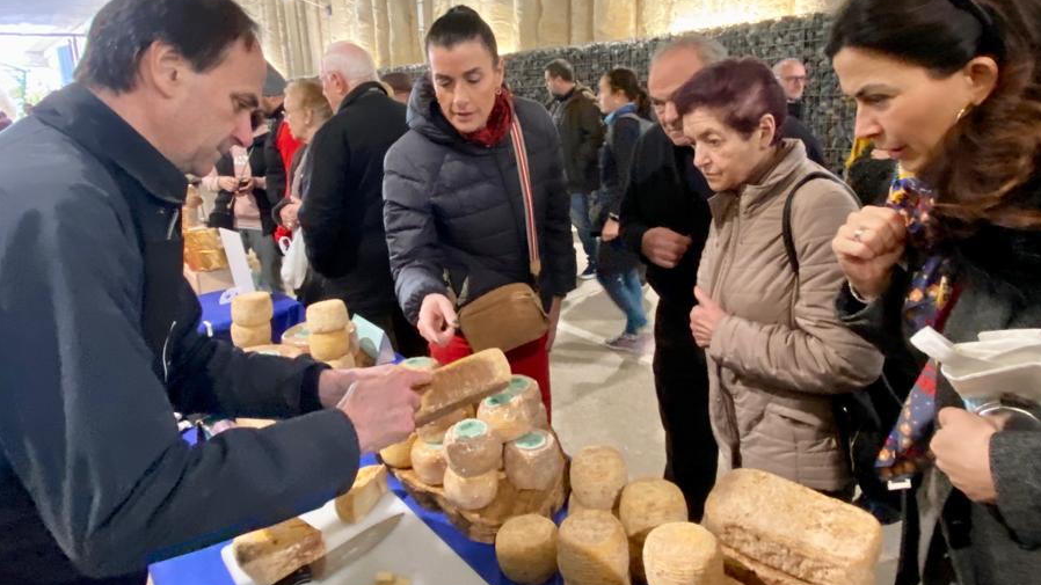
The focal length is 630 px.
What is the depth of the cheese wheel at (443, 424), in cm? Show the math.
Edges: (417, 438), (475, 408)
Physical size ≈ 13.2 cm
Size in the image = sqrt((475 - 417)^2 + (438 - 408)^2) = 65 px
Distance = focal length * physical size / size in the image = 630 * 13.2 / 65 = 127.9 cm
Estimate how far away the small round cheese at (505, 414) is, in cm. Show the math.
Edges: (492, 394), (516, 439)
Physical size ≈ 9.7 cm
Size in the image = sqrt((516 - 492)^2 + (439 - 394)^2) = 51 px
Distance = focal length * physical size / size in the image = 630 * 9.7 / 51 = 119.8 cm
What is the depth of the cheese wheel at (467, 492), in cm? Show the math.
Edges: (443, 489), (498, 489)
Physical size ≈ 9.9 cm
Size in the image = 498 - 443 = 55 px
Distance = focal length * physical size / size in the image = 630 * 9.9 / 55 = 113.4 cm
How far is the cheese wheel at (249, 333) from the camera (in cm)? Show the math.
Edges: (231, 335), (272, 333)
Physical size ≈ 12.9 cm
Size in the image = sqrt((272 - 231)^2 + (335 - 333)^2) = 41 px
Distance = focal length * physical size / size in the image = 630 * 12.9 / 41 = 198.2 cm
